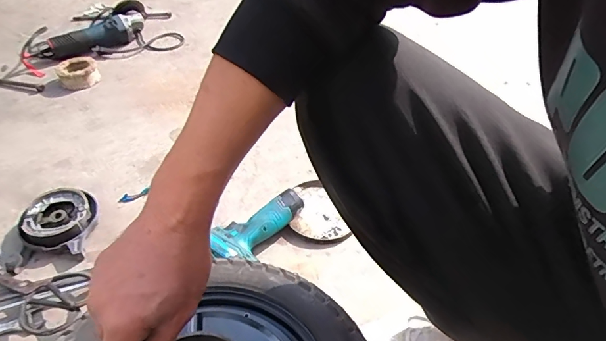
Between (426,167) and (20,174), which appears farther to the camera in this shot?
(20,174)

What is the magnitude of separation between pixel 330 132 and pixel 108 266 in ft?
0.645

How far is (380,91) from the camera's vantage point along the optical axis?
0.349 meters

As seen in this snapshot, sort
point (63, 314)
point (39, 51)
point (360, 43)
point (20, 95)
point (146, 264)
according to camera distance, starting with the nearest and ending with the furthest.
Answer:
point (146, 264) < point (360, 43) < point (63, 314) < point (20, 95) < point (39, 51)

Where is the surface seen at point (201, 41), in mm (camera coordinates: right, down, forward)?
(-312, -395, 1318)

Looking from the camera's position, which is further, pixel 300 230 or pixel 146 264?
pixel 300 230

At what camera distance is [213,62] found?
32.9cm

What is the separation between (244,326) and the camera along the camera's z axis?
475mm

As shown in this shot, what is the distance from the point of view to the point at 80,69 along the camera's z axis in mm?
1058

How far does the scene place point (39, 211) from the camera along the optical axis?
73.4cm

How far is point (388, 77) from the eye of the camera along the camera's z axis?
34.8 centimetres

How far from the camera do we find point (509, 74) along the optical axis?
45.72 inches

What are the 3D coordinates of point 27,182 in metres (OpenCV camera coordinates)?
(-0.524, 0.022, 0.815)

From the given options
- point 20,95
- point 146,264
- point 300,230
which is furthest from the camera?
point 20,95

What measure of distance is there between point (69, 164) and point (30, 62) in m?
0.420

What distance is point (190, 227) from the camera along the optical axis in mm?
304

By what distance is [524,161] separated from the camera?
1.174 ft

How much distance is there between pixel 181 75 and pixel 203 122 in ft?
2.932

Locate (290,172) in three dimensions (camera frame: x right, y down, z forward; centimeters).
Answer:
(-2.5, 0.3, 87.7)

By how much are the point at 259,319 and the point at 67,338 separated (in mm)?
203

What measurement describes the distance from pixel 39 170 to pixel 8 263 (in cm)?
22.2

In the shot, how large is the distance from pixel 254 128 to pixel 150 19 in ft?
3.856

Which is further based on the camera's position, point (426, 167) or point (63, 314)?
point (63, 314)
